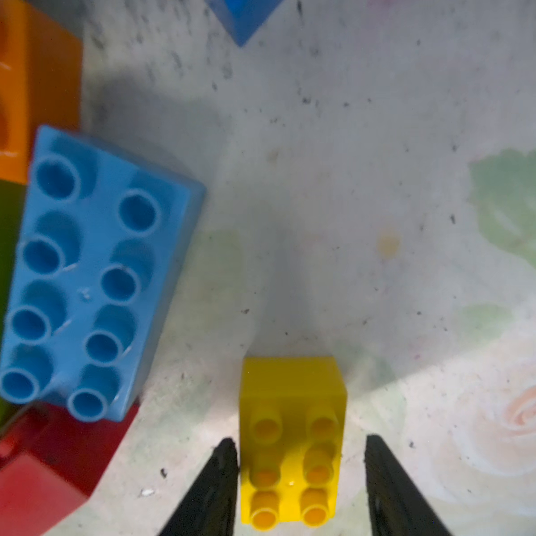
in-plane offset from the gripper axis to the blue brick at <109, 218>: left by 4.2 cm, up by 6.8 cm
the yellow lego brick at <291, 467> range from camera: 8.8 cm
